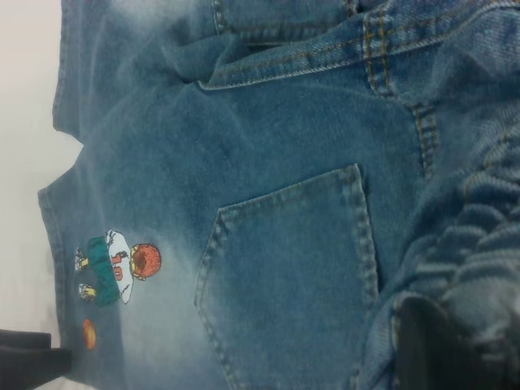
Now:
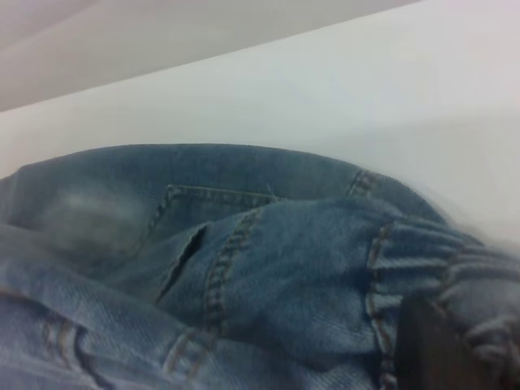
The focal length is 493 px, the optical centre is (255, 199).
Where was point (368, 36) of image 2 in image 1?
out of view
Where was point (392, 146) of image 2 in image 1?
out of view
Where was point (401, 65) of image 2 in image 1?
out of view
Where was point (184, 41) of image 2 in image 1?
out of view
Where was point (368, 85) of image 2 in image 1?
out of view
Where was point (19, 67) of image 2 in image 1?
out of view
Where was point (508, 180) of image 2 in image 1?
out of view
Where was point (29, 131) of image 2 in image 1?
out of view
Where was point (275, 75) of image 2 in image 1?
out of view
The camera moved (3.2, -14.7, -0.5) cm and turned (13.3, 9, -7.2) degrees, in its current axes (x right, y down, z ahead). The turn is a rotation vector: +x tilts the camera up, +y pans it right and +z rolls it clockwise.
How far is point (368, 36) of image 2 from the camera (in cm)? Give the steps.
In image 1: out of view, so can't triangulate
Estimated depth ≈ 30.9 cm
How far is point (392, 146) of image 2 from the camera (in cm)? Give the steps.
In image 1: out of view, so can't triangulate
Estimated depth ≈ 27.7 cm
